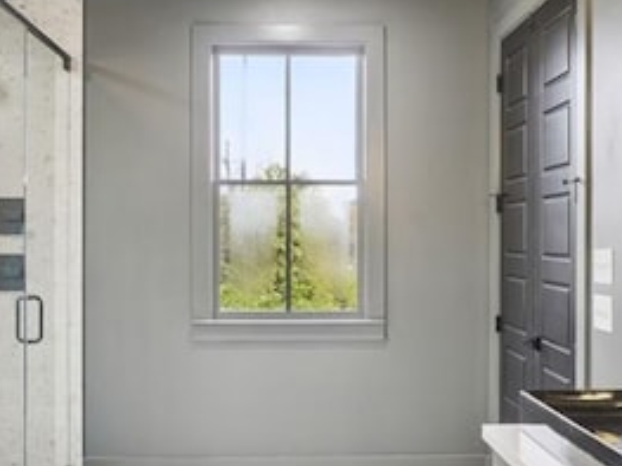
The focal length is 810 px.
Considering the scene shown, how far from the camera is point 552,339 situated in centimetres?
341

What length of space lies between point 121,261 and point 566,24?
2538 millimetres

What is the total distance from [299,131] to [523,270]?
4.76 feet

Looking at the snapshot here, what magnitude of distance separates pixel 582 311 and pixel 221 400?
6.98 feet

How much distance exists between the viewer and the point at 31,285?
160 inches

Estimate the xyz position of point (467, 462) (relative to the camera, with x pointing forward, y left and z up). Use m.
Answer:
(4.41, -0.85, -1.26)

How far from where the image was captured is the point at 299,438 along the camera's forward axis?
4399 mm

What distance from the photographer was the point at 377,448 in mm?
4410

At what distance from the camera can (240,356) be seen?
4.39m

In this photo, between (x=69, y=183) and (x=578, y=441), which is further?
(x=69, y=183)

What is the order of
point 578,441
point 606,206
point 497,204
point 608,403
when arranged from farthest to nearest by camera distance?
point 497,204 → point 606,206 → point 608,403 → point 578,441

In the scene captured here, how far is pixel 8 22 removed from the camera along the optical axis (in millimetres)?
3818

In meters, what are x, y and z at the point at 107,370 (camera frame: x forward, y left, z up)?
(4.37, 1.12, -0.75)

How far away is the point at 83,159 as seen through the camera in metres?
4.38

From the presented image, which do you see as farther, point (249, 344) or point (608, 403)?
point (249, 344)

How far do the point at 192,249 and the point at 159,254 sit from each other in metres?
0.18

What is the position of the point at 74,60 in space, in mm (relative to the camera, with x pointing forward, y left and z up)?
(4383, 1289, 935)

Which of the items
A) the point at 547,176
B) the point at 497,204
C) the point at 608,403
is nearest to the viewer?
the point at 608,403

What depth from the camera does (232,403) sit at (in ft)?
14.4

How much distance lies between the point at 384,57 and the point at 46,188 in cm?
194

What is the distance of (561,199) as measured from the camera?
331 cm

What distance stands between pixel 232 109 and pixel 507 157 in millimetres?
1493

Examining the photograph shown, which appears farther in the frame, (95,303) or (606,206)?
(95,303)
